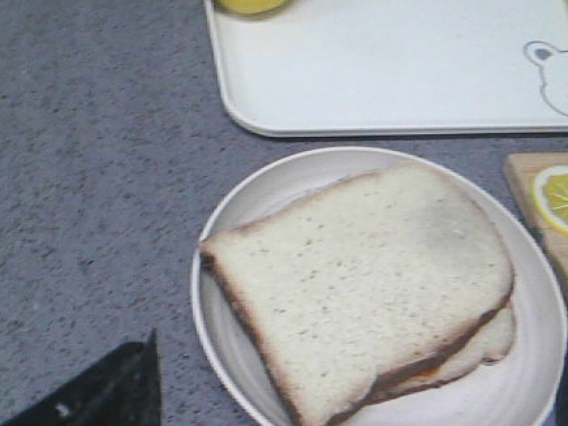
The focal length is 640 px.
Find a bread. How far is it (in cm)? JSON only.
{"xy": [362, 284], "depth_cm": 31.0}
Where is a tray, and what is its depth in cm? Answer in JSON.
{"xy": [403, 38], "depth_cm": 51.0}
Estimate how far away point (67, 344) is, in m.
0.309
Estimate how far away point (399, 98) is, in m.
0.465
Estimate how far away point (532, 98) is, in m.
0.499
